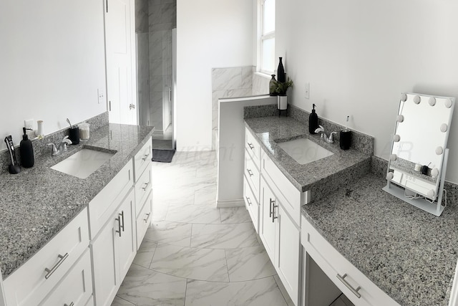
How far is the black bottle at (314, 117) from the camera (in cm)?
254.3
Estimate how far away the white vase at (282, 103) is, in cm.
322.9
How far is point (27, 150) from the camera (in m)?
1.817
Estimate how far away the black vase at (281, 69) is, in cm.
328.7
